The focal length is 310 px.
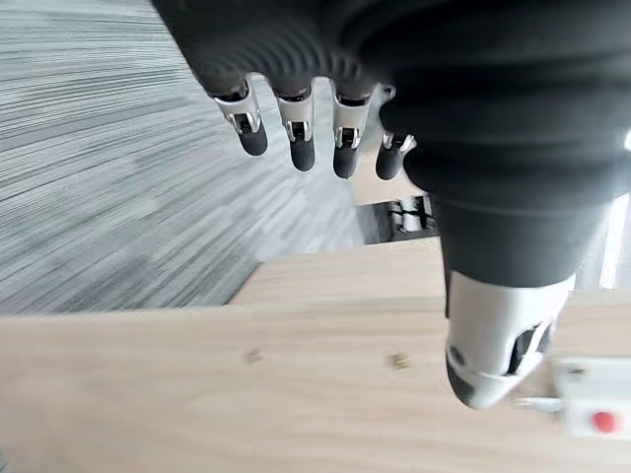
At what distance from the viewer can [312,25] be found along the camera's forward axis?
2.58 inches

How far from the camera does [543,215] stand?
0.058 m

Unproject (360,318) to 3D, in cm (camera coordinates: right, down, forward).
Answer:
(2.1, 3.6, 17.1)

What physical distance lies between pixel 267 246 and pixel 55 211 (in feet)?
2.246

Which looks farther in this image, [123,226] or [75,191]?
[123,226]

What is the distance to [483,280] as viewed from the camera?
7.2 centimetres

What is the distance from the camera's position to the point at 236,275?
104.1 cm

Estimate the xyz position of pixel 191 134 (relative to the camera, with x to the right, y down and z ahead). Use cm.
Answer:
(-39.3, -36.0, 93.4)

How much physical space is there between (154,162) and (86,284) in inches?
13.92

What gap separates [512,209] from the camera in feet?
0.198

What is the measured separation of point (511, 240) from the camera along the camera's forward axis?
0.063m

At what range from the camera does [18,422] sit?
1.178 ft

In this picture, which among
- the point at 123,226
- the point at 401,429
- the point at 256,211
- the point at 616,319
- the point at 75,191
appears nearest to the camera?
the point at 616,319

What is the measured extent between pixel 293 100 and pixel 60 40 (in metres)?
0.830

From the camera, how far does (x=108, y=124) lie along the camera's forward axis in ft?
2.365

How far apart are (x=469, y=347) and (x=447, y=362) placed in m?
0.013

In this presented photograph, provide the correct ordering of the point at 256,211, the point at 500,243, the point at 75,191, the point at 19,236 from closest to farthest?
the point at 500,243 < the point at 19,236 < the point at 75,191 < the point at 256,211

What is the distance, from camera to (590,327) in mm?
128

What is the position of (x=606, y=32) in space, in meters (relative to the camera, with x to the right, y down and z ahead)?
(0.040, -0.032, 0.043)

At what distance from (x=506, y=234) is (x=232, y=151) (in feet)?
3.738

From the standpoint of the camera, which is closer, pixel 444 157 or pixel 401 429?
pixel 444 157

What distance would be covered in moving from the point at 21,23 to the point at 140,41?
0.924 ft

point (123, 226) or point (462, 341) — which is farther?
point (123, 226)
